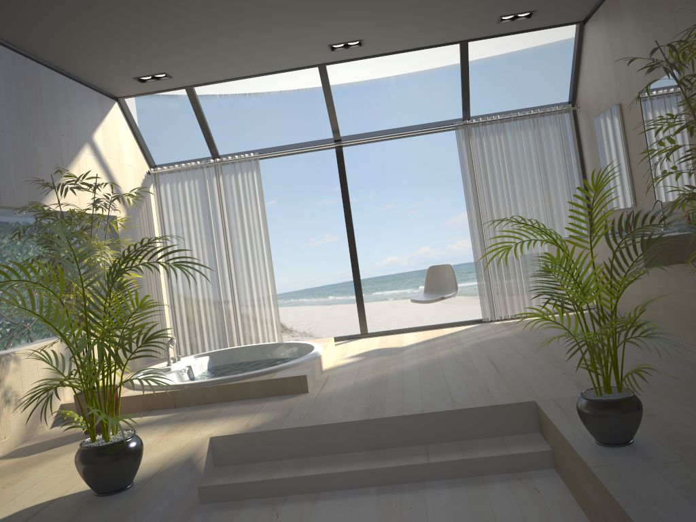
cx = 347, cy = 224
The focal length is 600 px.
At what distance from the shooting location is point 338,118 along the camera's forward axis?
660 inches

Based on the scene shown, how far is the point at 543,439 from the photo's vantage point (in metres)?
3.16

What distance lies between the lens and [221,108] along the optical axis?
1619 cm

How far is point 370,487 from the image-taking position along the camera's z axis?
3075 millimetres

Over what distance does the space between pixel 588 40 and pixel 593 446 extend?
418cm

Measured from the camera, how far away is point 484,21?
5.23 meters

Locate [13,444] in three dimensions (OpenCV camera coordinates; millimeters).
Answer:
(-2123, 1390, 3815)

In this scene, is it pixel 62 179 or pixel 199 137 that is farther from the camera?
pixel 199 137

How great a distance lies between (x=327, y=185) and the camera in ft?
54.8

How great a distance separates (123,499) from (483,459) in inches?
67.5

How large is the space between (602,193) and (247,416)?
3.95 m

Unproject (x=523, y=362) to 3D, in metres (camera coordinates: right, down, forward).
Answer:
(1.23, 0.97, 4.22)

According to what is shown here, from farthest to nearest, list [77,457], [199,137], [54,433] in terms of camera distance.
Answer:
[199,137] → [54,433] → [77,457]

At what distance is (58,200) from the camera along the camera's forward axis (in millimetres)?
4074

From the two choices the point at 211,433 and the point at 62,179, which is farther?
the point at 62,179

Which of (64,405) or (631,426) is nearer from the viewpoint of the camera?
(631,426)

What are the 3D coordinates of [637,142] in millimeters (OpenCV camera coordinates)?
(2299, -656, 4784)

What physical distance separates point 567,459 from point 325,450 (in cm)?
133

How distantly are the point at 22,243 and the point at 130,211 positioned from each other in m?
1.70

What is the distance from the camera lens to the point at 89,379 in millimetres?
2698

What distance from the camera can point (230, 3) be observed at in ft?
13.7

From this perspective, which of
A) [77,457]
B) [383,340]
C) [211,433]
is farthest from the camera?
[383,340]

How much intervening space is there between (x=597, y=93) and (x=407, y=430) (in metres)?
3.76
